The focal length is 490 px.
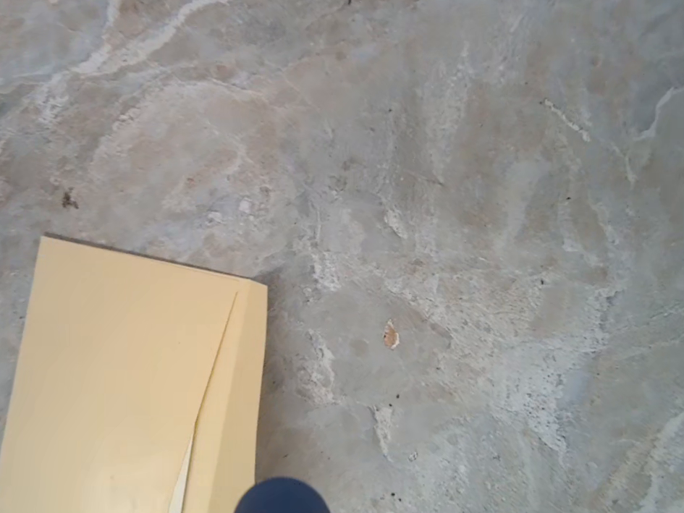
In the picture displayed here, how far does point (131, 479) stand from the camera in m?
0.228

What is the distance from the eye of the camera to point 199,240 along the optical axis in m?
0.239

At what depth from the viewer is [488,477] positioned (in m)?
0.234

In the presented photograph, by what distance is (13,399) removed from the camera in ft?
0.750

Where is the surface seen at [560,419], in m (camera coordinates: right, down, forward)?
(0.100, 0.072, 0.238)

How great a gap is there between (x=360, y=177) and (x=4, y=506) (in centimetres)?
23.6

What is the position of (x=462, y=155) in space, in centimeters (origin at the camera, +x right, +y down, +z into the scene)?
(5.6, -4.4, 24.6)

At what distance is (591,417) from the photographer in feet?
0.781

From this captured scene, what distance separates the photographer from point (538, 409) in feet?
0.780

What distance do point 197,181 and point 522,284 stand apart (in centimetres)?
16.5

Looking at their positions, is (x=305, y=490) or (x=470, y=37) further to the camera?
(x=470, y=37)

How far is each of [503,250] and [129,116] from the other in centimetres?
19.7

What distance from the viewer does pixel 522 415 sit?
237mm

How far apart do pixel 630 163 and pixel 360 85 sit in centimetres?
13.2

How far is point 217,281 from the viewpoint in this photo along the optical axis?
237 mm

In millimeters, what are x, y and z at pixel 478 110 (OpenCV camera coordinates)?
(64, -65, 248)

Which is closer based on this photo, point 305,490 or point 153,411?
point 305,490

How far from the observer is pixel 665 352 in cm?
24.1

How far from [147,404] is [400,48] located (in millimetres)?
207

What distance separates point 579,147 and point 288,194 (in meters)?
0.140
